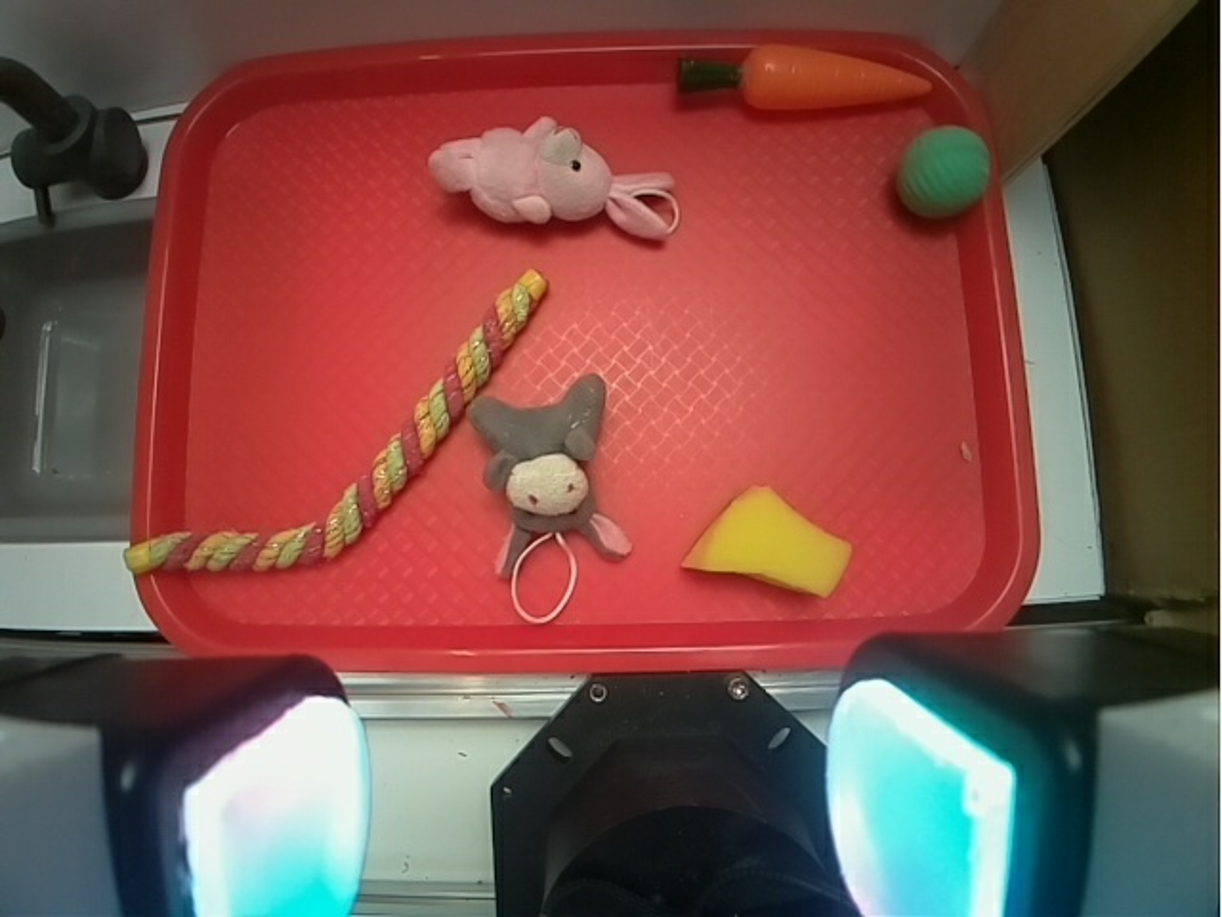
Looking at the green ball, how wide is it?
42mm
Let me know the depth of the yellow sponge wedge.
273mm
Of the grey plush animal and the red plastic tray, which sits deeper in the scene?
The red plastic tray
